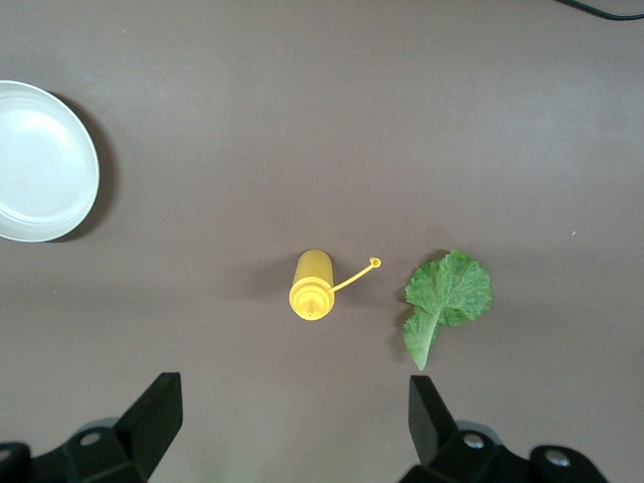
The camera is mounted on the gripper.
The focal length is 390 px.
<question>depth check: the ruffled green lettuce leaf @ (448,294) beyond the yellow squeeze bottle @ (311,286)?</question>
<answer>Yes.</answer>
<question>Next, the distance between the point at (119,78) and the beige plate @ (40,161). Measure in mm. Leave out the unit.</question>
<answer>150</answer>
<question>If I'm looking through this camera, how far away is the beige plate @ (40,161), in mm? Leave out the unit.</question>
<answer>503</answer>
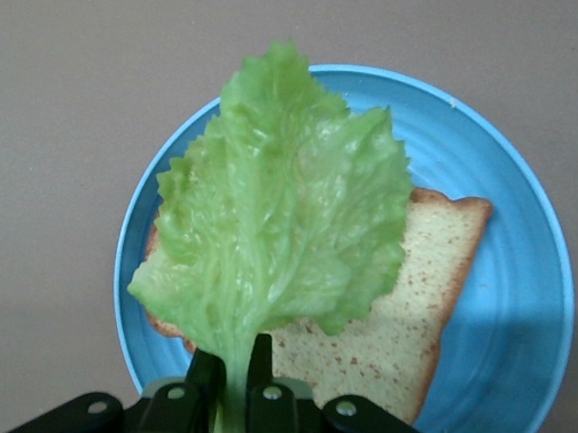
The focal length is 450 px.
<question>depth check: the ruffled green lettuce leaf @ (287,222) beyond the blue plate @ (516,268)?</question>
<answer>No.</answer>
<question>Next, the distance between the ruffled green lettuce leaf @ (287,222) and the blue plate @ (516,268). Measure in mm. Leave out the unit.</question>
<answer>111</answer>
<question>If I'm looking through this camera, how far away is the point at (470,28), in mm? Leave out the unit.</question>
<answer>214</answer>
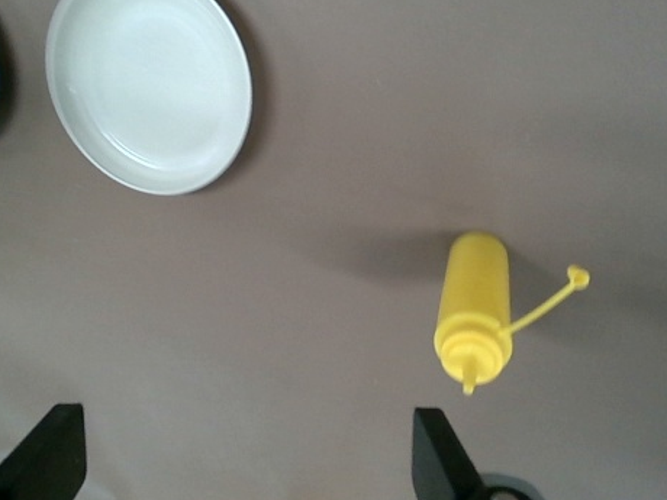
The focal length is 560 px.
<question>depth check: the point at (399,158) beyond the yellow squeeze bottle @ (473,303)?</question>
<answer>Yes.</answer>
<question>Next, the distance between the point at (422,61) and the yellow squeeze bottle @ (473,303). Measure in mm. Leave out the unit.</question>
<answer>189</answer>
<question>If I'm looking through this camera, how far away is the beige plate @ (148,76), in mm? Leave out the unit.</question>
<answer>483</answer>
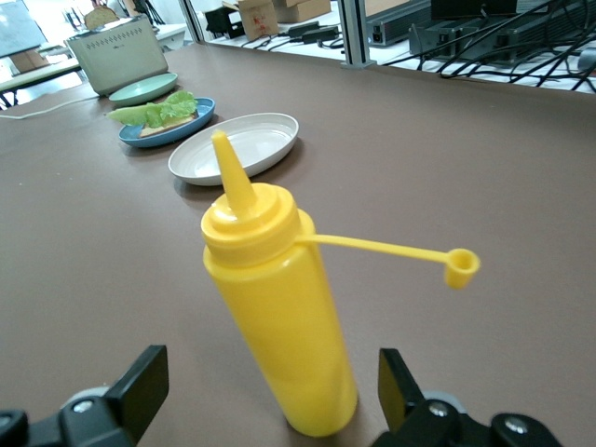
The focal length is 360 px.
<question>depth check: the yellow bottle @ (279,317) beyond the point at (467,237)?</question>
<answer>No.</answer>
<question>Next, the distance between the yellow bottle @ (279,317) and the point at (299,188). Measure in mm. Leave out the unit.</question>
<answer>302</answer>
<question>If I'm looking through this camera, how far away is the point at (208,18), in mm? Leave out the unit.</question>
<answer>1584</answer>
